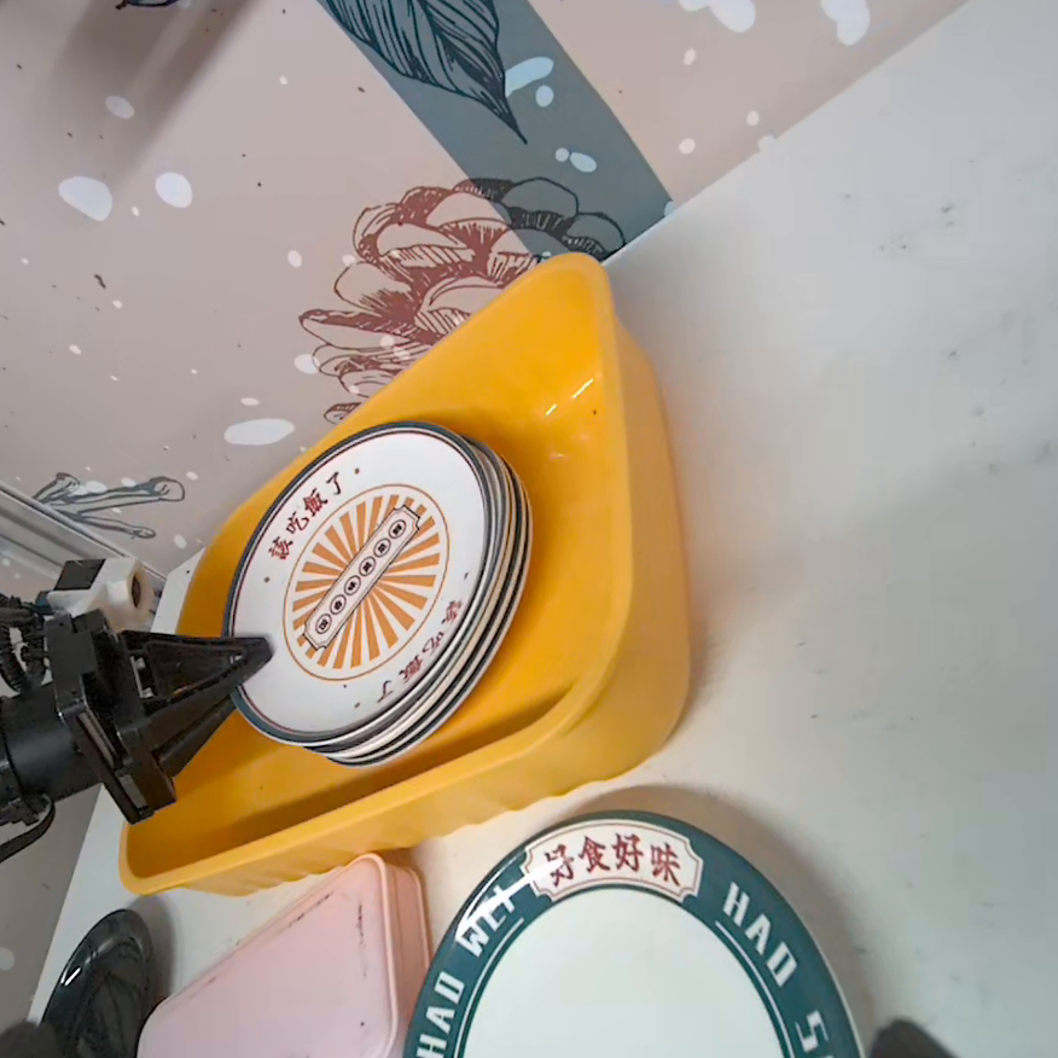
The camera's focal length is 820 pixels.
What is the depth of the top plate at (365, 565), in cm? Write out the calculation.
True size ≈ 18.2 cm
Edges: (254, 723), (454, 435)
Apparent size = √((454 - 254)² + (723 - 435)²) = 351 px
Distance = focal length · true size / apparent size = 820 · 18.2 / 351 = 42.5 cm
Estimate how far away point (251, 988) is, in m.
0.391
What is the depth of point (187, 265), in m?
0.563
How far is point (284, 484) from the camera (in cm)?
52.3
